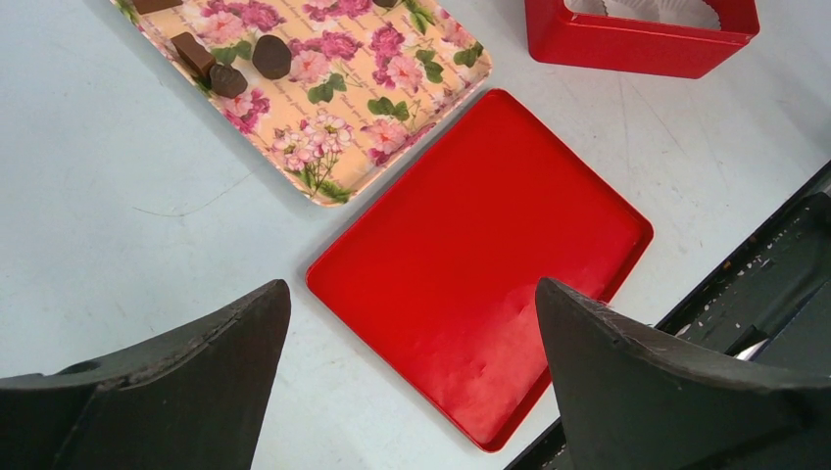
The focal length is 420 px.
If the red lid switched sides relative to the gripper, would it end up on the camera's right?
no

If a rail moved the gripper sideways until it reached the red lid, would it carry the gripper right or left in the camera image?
right

